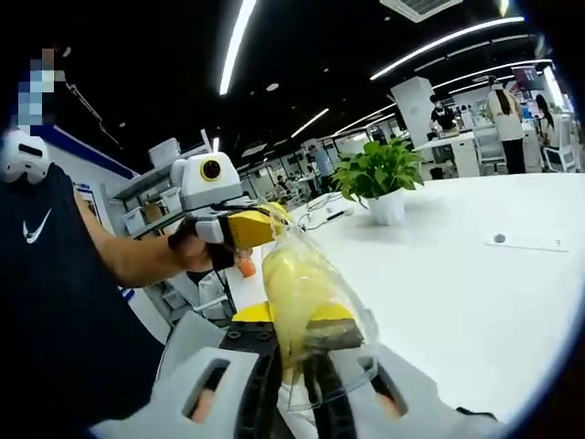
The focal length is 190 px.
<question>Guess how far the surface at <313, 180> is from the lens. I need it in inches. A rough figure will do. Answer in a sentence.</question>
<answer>The surface at <313, 180> sits 218 inches from the camera.</answer>
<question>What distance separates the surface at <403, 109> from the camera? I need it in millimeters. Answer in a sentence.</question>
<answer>Measured from the camera, the surface at <403, 109> is 4044 millimeters away.</answer>
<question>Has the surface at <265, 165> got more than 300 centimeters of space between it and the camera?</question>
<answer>Yes</answer>
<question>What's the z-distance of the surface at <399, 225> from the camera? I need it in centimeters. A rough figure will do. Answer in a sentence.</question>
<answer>The z-distance from the camera to the surface at <399, 225> is 64 centimeters.</answer>
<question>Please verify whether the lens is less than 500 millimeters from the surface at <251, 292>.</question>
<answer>No</answer>
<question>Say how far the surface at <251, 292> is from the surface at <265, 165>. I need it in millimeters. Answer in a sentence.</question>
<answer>A straight line from the surface at <251, 292> to the surface at <265, 165> would be 5322 millimeters long.</answer>
